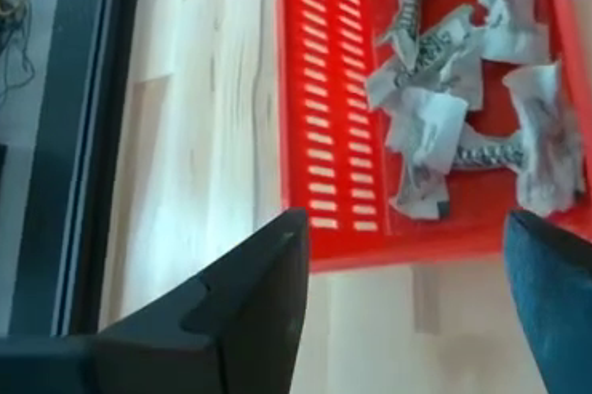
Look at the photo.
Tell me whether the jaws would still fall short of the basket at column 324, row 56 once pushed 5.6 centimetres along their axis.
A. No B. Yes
B

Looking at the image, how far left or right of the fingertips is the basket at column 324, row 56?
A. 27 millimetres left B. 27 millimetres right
A

